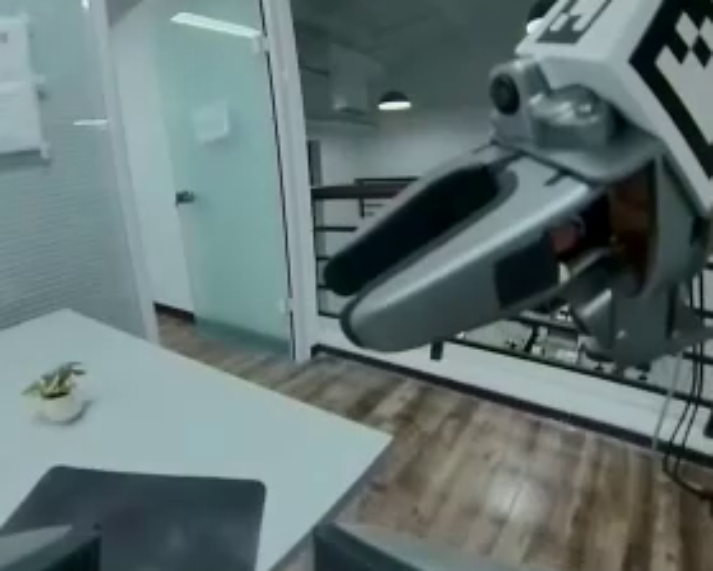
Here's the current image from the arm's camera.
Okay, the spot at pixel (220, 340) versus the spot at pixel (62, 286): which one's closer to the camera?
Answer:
Closer: the spot at pixel (62, 286)
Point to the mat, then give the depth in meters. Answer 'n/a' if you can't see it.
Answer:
(151, 567), 0.22 m
